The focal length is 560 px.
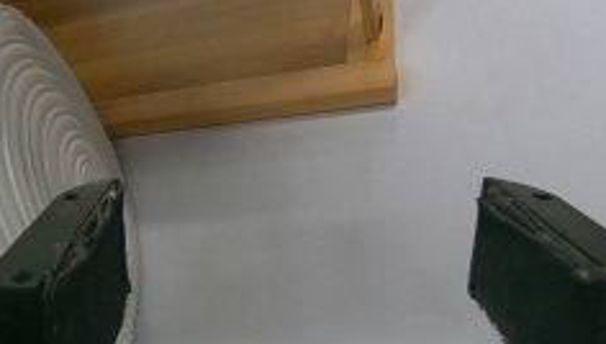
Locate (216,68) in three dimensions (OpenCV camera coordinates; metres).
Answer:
(-0.046, -0.054, 0.291)

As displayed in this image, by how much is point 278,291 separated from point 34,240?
129 mm

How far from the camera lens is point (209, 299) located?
7.98 inches

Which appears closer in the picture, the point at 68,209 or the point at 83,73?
the point at 68,209

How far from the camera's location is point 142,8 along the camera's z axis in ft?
1.169

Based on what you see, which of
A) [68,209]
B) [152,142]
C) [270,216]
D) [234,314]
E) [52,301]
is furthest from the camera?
[152,142]

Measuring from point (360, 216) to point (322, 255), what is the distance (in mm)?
21

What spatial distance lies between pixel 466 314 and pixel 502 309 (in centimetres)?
8.9

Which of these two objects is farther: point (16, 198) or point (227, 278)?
point (227, 278)

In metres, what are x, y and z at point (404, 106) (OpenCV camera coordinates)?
(0.042, -0.028, 0.243)

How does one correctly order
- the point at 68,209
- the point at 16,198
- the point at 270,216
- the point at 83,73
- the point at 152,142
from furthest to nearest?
the point at 83,73 → the point at 152,142 → the point at 270,216 → the point at 16,198 → the point at 68,209

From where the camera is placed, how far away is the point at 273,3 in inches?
12.50

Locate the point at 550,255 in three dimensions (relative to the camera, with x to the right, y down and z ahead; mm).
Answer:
(34, 11, 79)

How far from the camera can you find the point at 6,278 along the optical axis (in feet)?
0.215

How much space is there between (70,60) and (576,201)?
289 millimetres

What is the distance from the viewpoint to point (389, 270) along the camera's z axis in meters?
0.193

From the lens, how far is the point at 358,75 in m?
0.247

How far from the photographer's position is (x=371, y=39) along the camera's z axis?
26.2 cm

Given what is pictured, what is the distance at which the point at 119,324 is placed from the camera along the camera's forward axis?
3.59 inches

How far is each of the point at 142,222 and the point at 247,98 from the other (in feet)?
0.240

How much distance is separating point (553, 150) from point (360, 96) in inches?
3.05

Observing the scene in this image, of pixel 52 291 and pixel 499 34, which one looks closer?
pixel 52 291

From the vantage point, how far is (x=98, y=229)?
0.083 meters
